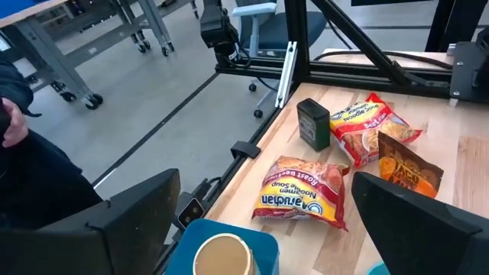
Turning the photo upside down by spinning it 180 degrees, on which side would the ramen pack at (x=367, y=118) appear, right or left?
Left.
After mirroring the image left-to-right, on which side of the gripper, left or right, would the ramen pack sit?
Left.
